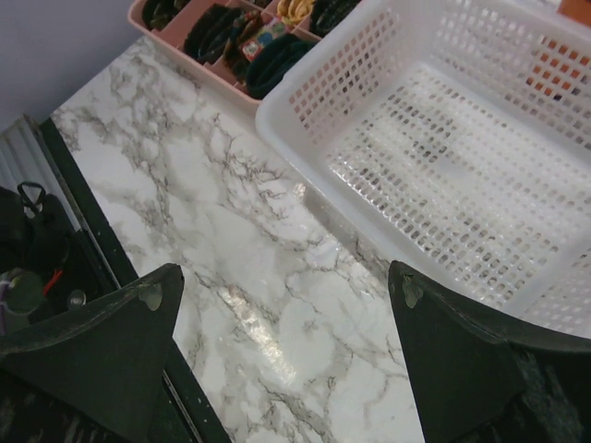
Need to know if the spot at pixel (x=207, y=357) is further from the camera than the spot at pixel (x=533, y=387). Yes
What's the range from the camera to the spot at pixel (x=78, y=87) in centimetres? 64.9 centimetres from the camera.
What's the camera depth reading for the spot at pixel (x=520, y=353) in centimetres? Depth: 6.0 centimetres.
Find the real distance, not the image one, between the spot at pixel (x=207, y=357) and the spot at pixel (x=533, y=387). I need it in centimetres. Just about 40.8 centimetres.
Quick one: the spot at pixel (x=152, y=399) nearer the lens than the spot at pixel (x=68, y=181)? Yes
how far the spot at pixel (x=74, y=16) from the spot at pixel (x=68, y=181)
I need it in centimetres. Looks like 26.4 centimetres.
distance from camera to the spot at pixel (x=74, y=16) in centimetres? It's roughly 57.0 centimetres from the lens.
